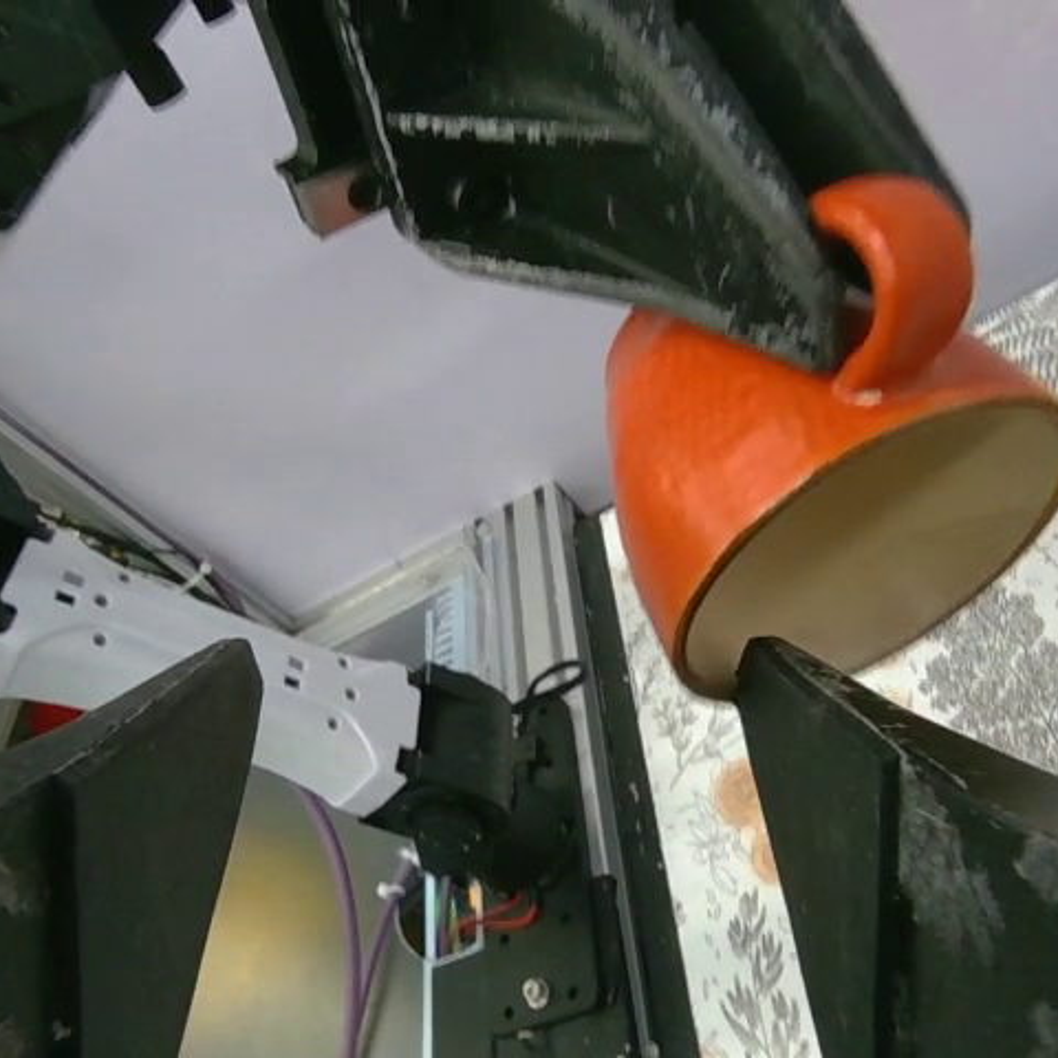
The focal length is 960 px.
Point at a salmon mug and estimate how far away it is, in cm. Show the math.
Location: (770, 463)
Edge pixels: (625, 551), (989, 347)
Size in pixels = sqrt((989 - 625)^2 + (551 - 347)^2) = 417 px
True size: about 5.6 cm
Depth = focal length * true size / size in pixels = 960 * 5.6 / 417 = 12.9 cm
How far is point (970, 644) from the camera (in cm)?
49.4
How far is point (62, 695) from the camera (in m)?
0.396
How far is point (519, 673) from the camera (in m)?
0.662
